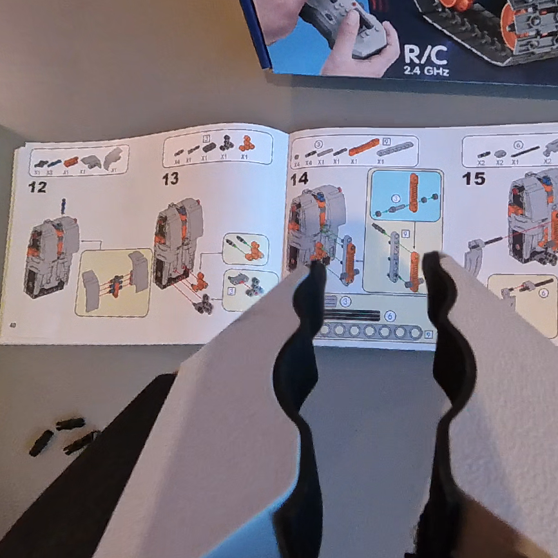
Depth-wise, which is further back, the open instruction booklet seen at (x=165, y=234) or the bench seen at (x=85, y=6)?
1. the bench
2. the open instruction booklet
1.
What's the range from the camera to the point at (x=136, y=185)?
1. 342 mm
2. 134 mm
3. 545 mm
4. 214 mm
1.
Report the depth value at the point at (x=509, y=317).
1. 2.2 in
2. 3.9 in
2.
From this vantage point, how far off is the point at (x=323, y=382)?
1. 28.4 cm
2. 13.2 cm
1.
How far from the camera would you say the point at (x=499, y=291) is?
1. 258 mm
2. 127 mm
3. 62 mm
1.
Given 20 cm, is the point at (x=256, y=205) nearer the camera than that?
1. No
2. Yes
1.
